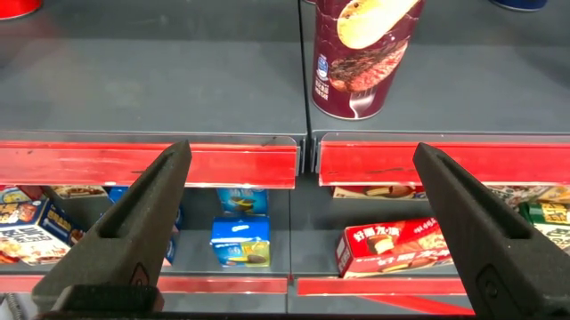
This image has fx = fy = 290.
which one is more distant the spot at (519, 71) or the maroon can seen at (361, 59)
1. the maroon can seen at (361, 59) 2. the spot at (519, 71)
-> 2.
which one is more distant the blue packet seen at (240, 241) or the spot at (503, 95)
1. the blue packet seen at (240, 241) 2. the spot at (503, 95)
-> 1.
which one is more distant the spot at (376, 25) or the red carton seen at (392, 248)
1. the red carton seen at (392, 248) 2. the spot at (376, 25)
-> 1.
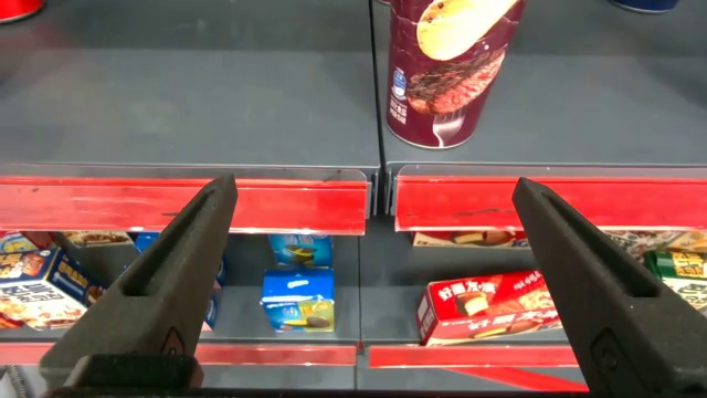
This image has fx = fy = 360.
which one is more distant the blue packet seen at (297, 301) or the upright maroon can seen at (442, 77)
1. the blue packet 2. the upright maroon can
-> 1.
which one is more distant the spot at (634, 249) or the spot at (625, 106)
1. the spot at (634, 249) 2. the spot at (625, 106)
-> 1.
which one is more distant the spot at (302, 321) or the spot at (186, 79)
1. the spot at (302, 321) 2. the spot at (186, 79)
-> 1.
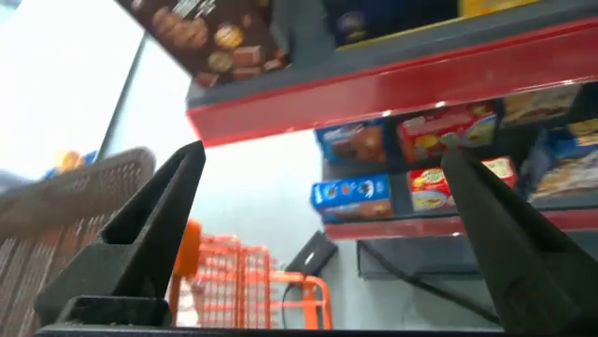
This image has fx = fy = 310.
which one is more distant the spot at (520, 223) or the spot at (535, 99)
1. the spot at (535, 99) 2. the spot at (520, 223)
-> 1.
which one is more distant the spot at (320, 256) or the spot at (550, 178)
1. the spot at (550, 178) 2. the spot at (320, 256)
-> 2.
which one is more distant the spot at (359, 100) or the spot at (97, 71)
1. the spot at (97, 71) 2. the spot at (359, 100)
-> 1.
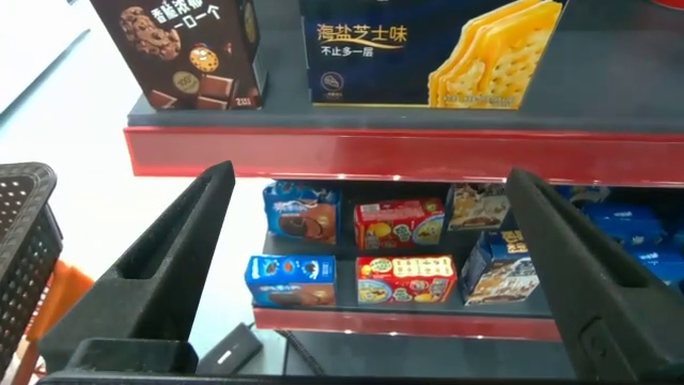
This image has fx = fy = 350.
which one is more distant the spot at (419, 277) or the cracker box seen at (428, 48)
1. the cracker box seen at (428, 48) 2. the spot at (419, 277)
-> 2.
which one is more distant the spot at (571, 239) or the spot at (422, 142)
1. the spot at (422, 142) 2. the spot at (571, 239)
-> 1.
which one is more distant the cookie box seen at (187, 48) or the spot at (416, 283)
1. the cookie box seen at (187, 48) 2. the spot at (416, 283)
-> 2.
